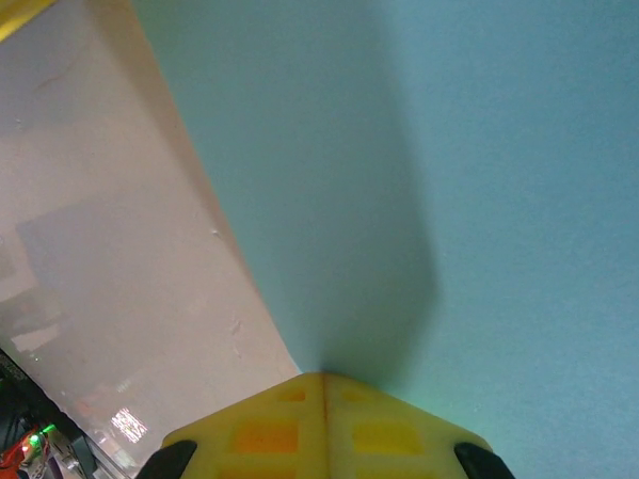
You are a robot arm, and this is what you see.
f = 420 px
From the viewpoint of this photo, the paper at pixel x=493, y=180 is 5.3 cm away.
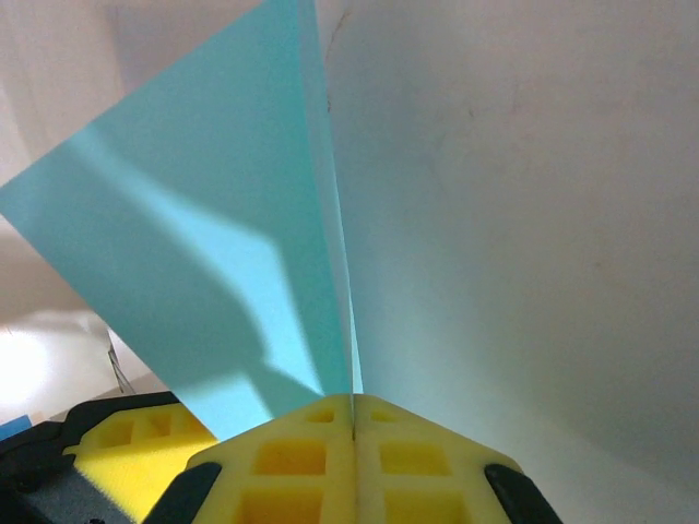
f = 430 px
From the viewpoint of this photo, the surface at x=522, y=239 is 8.2 cm away.
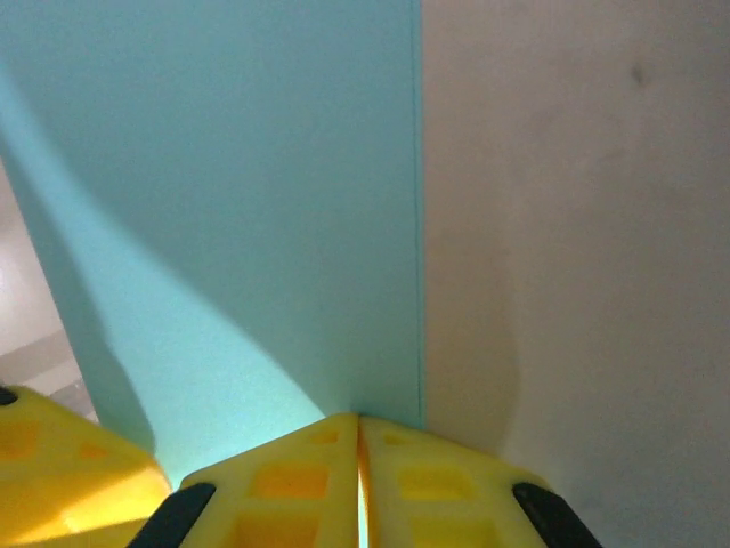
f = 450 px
From the viewpoint of this photo, the paper at pixel x=228, y=206 is 9.1 cm away.
